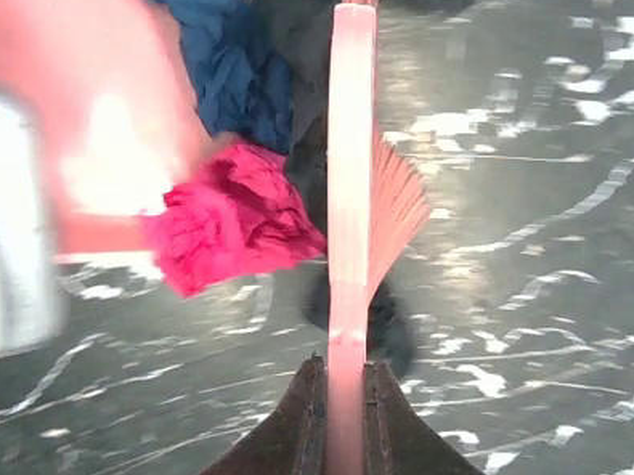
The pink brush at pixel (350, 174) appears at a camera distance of 6 in.
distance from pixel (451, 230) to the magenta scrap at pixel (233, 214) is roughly 4 in
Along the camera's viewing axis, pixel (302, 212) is 10 in out.
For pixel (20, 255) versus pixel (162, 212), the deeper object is pixel (162, 212).
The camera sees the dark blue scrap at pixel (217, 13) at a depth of 9 in.
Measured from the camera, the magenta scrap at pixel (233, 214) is 9 in away.
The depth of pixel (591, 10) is 10 in.
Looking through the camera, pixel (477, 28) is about 10 in away.
